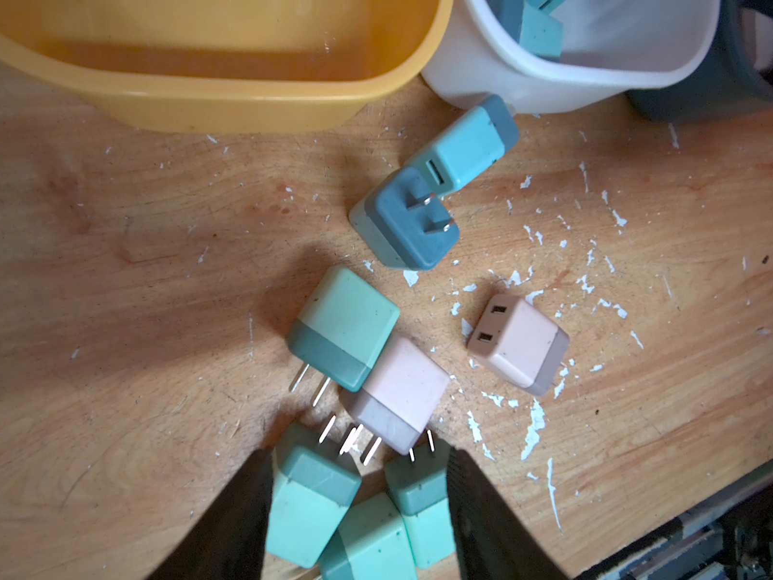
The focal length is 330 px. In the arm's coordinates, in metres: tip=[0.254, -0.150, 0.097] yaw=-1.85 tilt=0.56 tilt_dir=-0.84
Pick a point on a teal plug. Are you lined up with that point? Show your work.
Teal plug: pixel (368, 552)
Going straight down, the gripper lands at: (306, 380)
Offset right in the image ≈ 0.025 m
Offset up in the image ≈ -0.073 m
Image right, in the arm's axes = (cos(yaw), sin(yaw)) = (cos(-1.85), sin(-1.85)) = (-0.276, -0.961)
Image up, in the arm's axes = (-sin(yaw), cos(yaw)) = (0.961, -0.276)
Move = offset right × image right + offset up × image up = 0.025 × (-0.276, -0.961) + (-0.073) × (0.961, -0.276) = (-0.077, -0.004) m
New position = tip + move = (0.254, -0.150) + (-0.077, -0.004) = (0.177, -0.154) m
Distance to move = √((-0.077)² + (-0.004)²) = 0.077 m
Lined up (within 0.02 m)? 0.077 ≥ 0.02, so no
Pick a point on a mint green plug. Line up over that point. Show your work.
Mint green plug: pixel (317, 478)
Going straight down, the gripper lands at: (306, 380)
Offset right in the image ≈ 0.000 m
Offset up in the image ≈ -0.034 m
Image right, in the arm's axes = (cos(yaw), sin(yaw)) = (cos(-1.85), sin(-1.85)) = (-0.276, -0.961)
Image up, in the arm's axes = (-sin(yaw), cos(yaw)) = (0.961, -0.276)
Move = offset right × image right + offset up × image up = 0.000 × (-0.276, -0.961) + (-0.034) × (0.961, -0.276) = (-0.033, 0.009) m
New position = tip + move = (0.254, -0.150) + (-0.033, 0.009) = (0.221, -0.141) m
Distance to move = √((-0.033)² + 0.009²) = 0.034 m
Lined up before the move (within 0.02 m)? 0.034 ≥ 0.02, so no
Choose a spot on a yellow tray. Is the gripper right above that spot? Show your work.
Yellow tray: pixel (197, 65)
Going straight down, the gripper lands at: (306, 380)
Offset right in the image ≈ -0.052 m
Offset up in the image ≈ 0.145 m
Image right, in the arm's axes = (cos(yaw), sin(yaw)) = (cos(-1.85), sin(-1.85)) = (-0.276, -0.961)
Image up, in the arm's axes = (-sin(yaw), cos(yaw)) = (0.961, -0.276)
Move = offset right × image right + offset up × image up = -0.052 × (-0.276, -0.961) + 0.145 × (0.961, -0.276) = (0.154, 0.010) m
New position = tip + move = (0.254, -0.150) + (0.154, 0.010) = (0.408, -0.140) m
Distance to move = √(0.154² + 0.010²) = 0.154 m
Lined up (within 0.02 m)? 0.154 ≥ 0.02, so no
